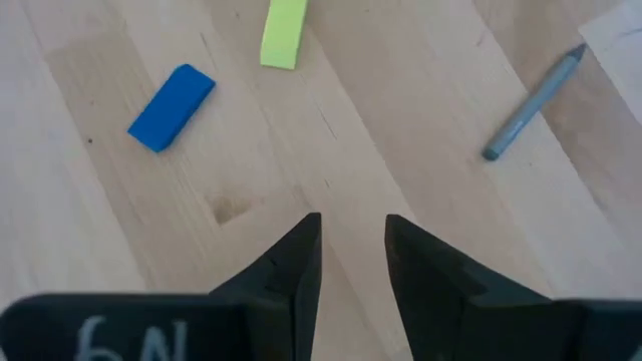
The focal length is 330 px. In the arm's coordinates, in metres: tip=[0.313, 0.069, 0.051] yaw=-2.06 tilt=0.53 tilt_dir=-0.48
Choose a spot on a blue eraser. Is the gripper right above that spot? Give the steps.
Blue eraser: pixel (173, 106)
Spot straight below the gripper: (341, 233)
Error right in the picture ≈ -0.091 m
Error up in the picture ≈ 0.066 m
Picture right, in the arm's axes = (cos(yaw), sin(yaw)) = (cos(-2.06), sin(-2.06)) = (-0.470, -0.883)
Picture up, in the arm's axes = (-sin(yaw), cos(yaw)) = (0.883, -0.470)
Move = error right * picture right + error up * picture up = -0.091 * (-0.470, -0.883) + 0.066 * (0.883, -0.470) = (0.101, 0.049) m
New position = tip + move = (0.313, 0.069) + (0.101, 0.049) = (0.414, 0.118) m
Length of the move = sqrt(0.101^2 + 0.049^2) = 0.112 m
Lined up (within 0.02 m)? 0.112 >= 0.02, so no
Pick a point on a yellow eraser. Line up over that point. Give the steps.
Yellow eraser: pixel (284, 32)
Spot straight below the gripper: (341, 233)
Error right in the picture ≈ -0.032 m
Error up in the picture ≈ 0.109 m
Picture right, in the arm's axes = (cos(yaw), sin(yaw)) = (cos(-2.06), sin(-2.06)) = (-0.470, -0.883)
Picture up, in the arm's axes = (-sin(yaw), cos(yaw)) = (0.883, -0.470)
Move = error right * picture right + error up * picture up = -0.032 * (-0.470, -0.883) + 0.109 * (0.883, -0.470) = (0.111, -0.023) m
New position = tip + move = (0.313, 0.069) + (0.111, -0.023) = (0.424, 0.046) m
Length of the move = sqrt(0.111^2 + (-0.023)^2) = 0.113 m
Lined up before moving (within 0.02 m)? 0.113 >= 0.02, so no
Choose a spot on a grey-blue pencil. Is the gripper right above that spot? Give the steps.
Grey-blue pencil: pixel (531, 102)
Spot straight below the gripper: (341, 233)
Error right in the picture ≈ 0.106 m
Error up in the picture ≈ 0.072 m
Picture right, in the arm's axes = (cos(yaw), sin(yaw)) = (cos(-2.06), sin(-2.06)) = (-0.470, -0.883)
Picture up, in the arm's axes = (-sin(yaw), cos(yaw)) = (0.883, -0.470)
Move = error right * picture right + error up * picture up = 0.106 * (-0.470, -0.883) + 0.072 * (0.883, -0.470) = (0.014, -0.127) m
New position = tip + move = (0.313, 0.069) + (0.014, -0.127) = (0.327, -0.058) m
Length of the move = sqrt(0.014^2 + (-0.127)^2) = 0.128 m
Lined up (within 0.02 m)? 0.128 >= 0.02, so no
